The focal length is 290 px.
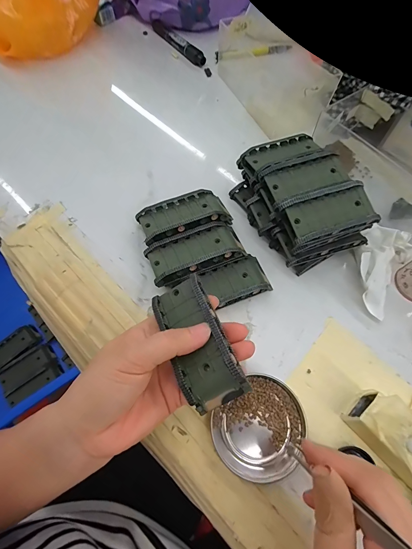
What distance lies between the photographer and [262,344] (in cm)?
27.9

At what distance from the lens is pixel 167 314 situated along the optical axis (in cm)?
23.3

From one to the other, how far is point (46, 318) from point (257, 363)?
0.711 ft

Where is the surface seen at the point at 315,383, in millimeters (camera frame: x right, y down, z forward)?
(101, 100, 265)

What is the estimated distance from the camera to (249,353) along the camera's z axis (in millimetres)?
211

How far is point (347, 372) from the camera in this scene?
26.9 centimetres

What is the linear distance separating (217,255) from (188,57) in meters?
0.395

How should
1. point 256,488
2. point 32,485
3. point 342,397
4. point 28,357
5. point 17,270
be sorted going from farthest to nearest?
point 28,357 → point 17,270 → point 342,397 → point 256,488 → point 32,485

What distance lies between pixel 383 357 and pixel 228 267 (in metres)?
0.174

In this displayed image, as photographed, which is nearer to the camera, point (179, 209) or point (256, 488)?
point (256, 488)

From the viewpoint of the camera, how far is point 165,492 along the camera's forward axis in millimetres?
476

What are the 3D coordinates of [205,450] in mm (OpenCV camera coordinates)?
(-1, 146, 238)

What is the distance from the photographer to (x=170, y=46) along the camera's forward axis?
497 millimetres

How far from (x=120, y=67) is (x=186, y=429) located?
1.968 feet

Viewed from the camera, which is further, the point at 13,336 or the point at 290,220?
the point at 13,336

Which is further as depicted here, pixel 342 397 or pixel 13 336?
pixel 13 336

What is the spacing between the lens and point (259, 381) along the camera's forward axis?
26.0cm

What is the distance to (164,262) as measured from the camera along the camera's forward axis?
0.287 metres

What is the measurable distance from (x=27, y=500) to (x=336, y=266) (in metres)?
0.346

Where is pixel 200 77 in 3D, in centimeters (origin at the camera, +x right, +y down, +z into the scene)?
(-0.8, -32.6, 47.5)

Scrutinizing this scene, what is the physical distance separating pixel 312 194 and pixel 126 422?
9.77 inches

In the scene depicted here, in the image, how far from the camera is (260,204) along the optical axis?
318 millimetres

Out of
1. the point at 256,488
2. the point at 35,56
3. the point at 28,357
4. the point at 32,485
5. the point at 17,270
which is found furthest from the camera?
the point at 28,357
